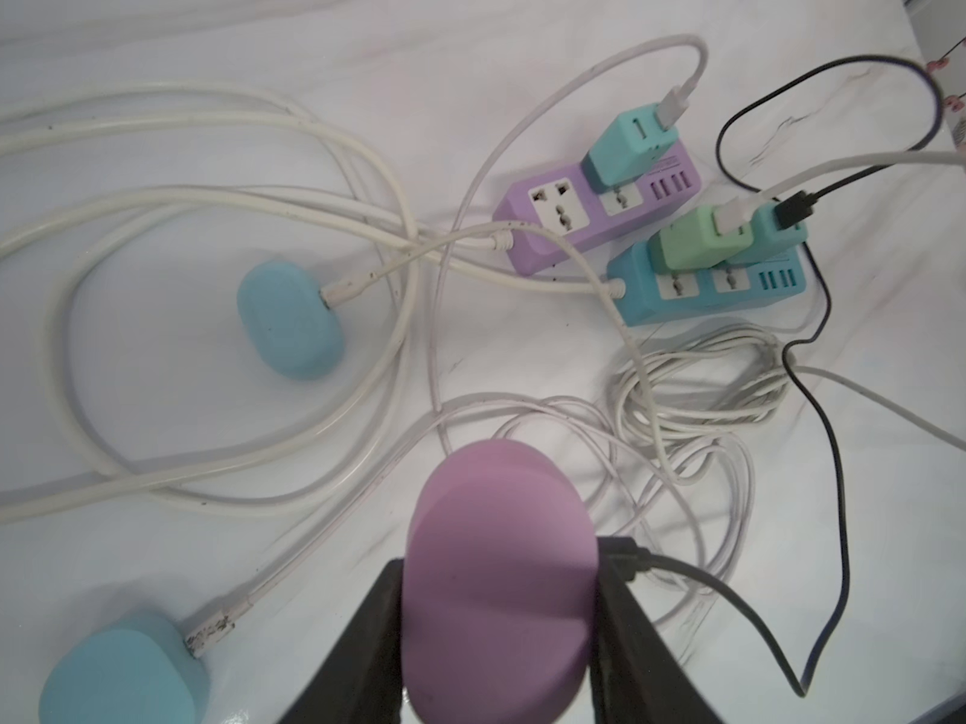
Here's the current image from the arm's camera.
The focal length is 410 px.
Aiming the tool tip at the purple power strip at [588, 217] without moving forward requires six centimetres right and four centimetres up.
Depth-wise, along the approach, the purple power strip at [588, 217] lies in front of the fingers by twenty-one centimetres.
Counting only the direction the gripper points, the blue power strip at [661, 297] is ahead of the jaw tips by twenty centimetres.
The blue power strip at [661, 297] is positioned to the gripper's right.
